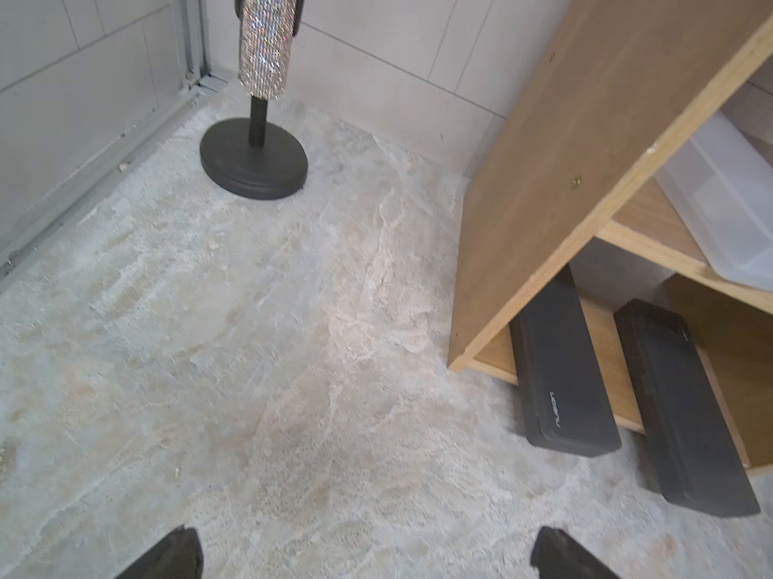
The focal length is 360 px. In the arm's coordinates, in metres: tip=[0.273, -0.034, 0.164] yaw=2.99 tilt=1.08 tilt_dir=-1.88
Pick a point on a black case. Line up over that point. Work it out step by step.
Black case: at (701, 474)
Going straight down, the gripper lands at: (298, 569)
Error right in the image ≈ 0.313 m
Error up in the image ≈ 0.062 m
Image right, in the arm's axes = (cos(yaw), sin(yaw)) = (cos(2.99), sin(2.99)) = (-0.989, 0.151)
Image up, in the arm's axes = (-sin(yaw), cos(yaw)) = (-0.151, -0.989)
Move = error right × image right + error up × image up = 0.313 × (-0.989, 0.151) + 0.062 × (-0.151, -0.989) = (-0.319, -0.014) m
Goal = tip + move = (0.273, -0.034) + (-0.319, -0.014) = (-0.046, -0.048) m
Distance to move = √((-0.319)² + (-0.014)²) = 0.319 m
Lined up to begin with (within 0.02 m)? 0.319 ≥ 0.02, so no
